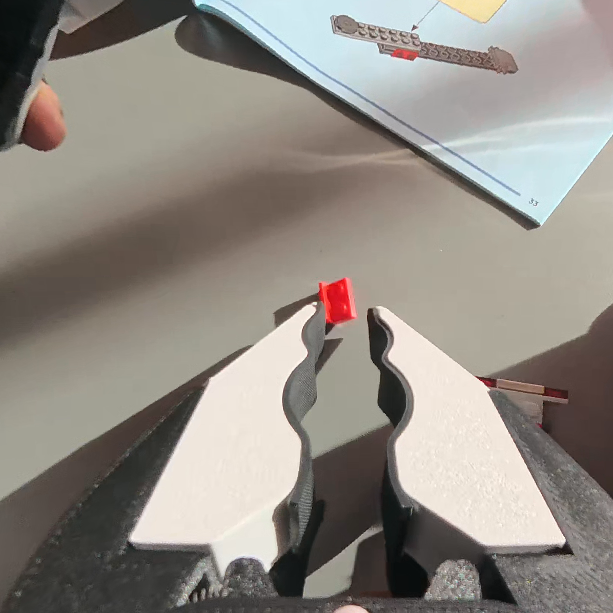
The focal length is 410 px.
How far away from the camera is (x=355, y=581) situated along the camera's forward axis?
0.425ft

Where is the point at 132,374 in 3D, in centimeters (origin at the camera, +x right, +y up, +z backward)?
(-6.7, -2.8, -16.9)

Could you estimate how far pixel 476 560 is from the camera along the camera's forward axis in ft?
0.19

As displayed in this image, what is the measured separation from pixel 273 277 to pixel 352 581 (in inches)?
4.59

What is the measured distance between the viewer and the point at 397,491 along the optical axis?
0.223 ft

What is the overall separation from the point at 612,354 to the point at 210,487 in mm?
147

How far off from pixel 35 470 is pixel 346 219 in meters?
0.15

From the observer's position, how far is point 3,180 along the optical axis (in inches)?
8.33

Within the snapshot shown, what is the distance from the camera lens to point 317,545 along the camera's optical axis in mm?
136

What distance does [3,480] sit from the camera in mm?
163

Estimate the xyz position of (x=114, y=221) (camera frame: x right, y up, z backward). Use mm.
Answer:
(-81, 35, -195)

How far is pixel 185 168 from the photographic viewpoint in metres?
0.20

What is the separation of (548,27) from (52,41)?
19.7 cm

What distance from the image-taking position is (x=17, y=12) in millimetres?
115

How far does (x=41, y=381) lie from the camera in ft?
0.57

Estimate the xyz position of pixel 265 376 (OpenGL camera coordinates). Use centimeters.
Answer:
(-0.9, -1.8, -9.9)
